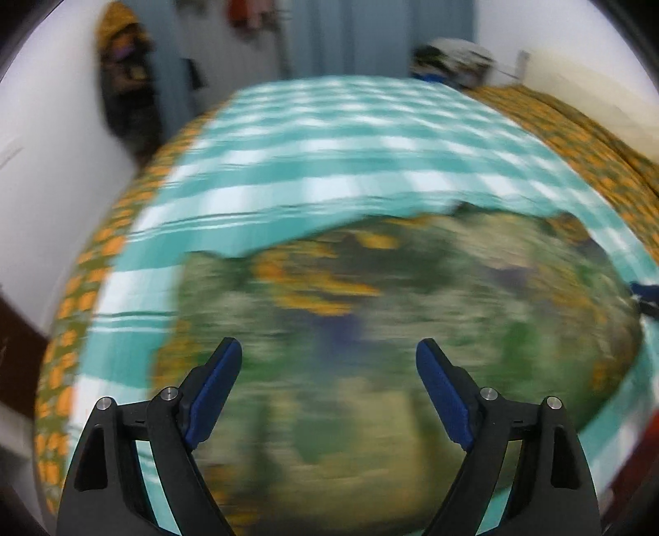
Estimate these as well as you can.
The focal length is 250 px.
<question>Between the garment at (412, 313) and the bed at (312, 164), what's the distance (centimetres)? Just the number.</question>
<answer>34</answer>
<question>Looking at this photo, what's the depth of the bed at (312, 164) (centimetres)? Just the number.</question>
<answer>44</answer>
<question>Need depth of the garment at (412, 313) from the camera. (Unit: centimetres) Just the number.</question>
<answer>21</answer>
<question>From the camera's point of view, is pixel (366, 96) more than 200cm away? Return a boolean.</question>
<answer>false</answer>
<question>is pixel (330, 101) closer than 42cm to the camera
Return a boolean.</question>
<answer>false</answer>
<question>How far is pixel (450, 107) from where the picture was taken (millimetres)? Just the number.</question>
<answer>793</answer>
